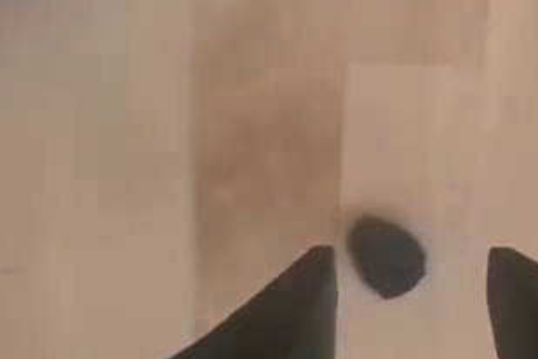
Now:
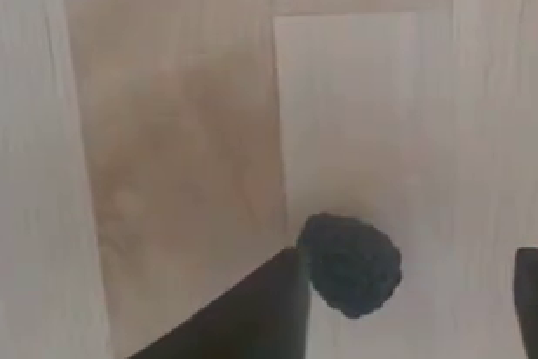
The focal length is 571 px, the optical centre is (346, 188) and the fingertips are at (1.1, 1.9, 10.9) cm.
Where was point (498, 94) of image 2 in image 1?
[511, 135]
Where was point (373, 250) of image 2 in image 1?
[404, 248]
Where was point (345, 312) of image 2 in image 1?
[381, 293]
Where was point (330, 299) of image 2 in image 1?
[370, 283]
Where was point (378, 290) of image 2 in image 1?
[407, 279]
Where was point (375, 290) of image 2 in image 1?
[404, 279]
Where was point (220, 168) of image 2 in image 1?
[293, 174]
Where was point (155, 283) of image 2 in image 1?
[236, 259]
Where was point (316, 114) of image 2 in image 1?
[370, 139]
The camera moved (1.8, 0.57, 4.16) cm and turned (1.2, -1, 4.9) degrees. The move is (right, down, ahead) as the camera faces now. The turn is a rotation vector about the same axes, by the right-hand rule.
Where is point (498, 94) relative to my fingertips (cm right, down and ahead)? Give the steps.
Match in image 1: (511, 135)
Lens distortion: small
Without the rotation = (511, 135) rotated by (-1.2, 1, -4.9) degrees = (517, 132)
Shift in y = 132 - 94 = 38 px
Pixels from centre = 132 - 188 = -56 px
Depth = (focal length * move down - pixels from centre * move ahead) / shift = (571 * 0.57 - (-56) * 4.16) / 38 = (325.47 - (-232.96)) / 38 = 558.43 / 38 = 14.7 cm
Right of the camera = (x - centre x) * depth / focal length = (498 - 346) * 14.7 / 571 = 3.9 cm
Down from the camera = (y - centre y) * depth / focal length = (94 - 188) * 14.7 / 571 = -2.4 cm
Offset = (right, down, depth) - fingertips = (3.9, -2.4, 14.7) - (1.1, 1.9, 10.9) = (2.8, -4.3, 3.8) cm
Between the fingers? no
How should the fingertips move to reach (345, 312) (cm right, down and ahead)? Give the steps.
Match in image 1: (381, 293)
Lens distortion: small
Without the rotation = (381, 293) rotated by (-1.2, 1, -4.9) degrees = (401, 302)
Shift in x = 401 - 345 = 56 px
Pixels from centre = 401 - 346 = 55 px
Depth = (focal length * move right - pixels from centre * move ahead) / shift = (571 * 1.8 - 55 * 4.16) / 56 = (1027.8 - 228.8) / 56 = 799 / 56 = 14.3 cm
Right of the camera = (x - centre x) * depth / focal length = (345 - 346) * 14.3 / 571 = 0.0 cm
Down from the camera = (y - centre y) * depth / focal length = (312 - 188) * 14.3 / 571 = 3.1 cm
Offset = (right, down, depth) - fingertips = (0.0, 3.1, 14.3) - (1.1, 1.9, 10.9) = (-1.1, 1.2, 3.4) cm
Between the fingers? no
